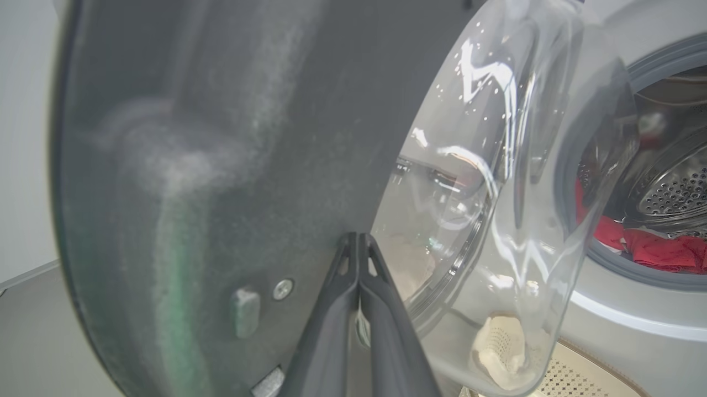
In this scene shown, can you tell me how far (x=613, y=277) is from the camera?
38.0 centimetres

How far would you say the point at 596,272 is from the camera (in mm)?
392

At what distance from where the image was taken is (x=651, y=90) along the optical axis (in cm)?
28.9

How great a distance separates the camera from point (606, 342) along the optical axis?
0.40 metres

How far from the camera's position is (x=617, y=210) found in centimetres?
37.5

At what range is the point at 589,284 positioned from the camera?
0.40m

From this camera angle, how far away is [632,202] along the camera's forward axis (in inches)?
14.33

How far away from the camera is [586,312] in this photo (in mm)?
409
